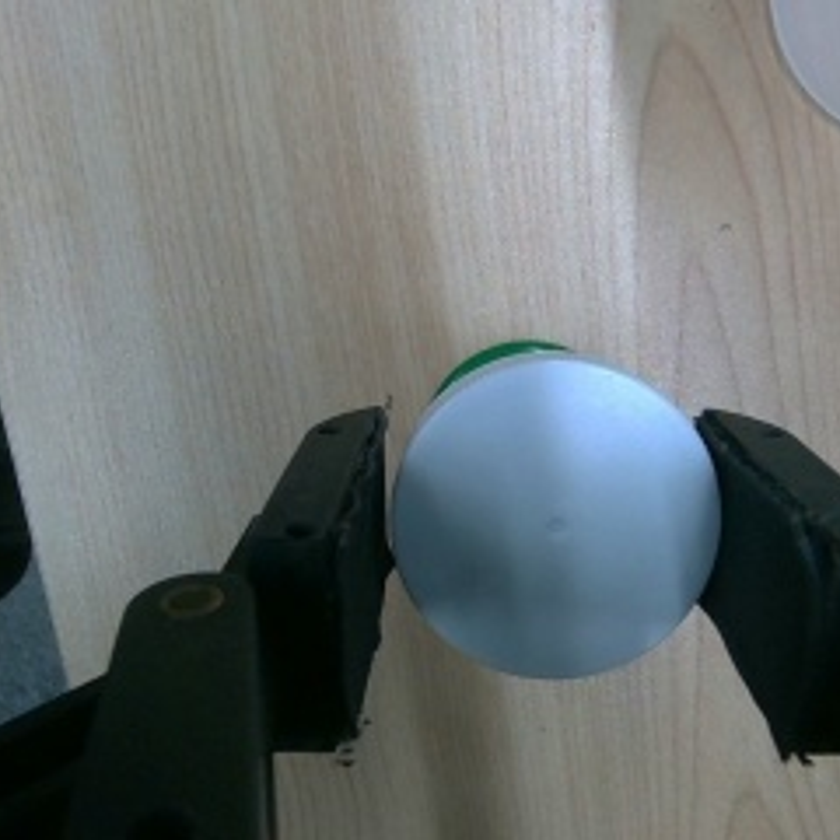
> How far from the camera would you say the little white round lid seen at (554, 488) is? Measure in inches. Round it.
3
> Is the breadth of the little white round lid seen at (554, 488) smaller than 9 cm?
Yes
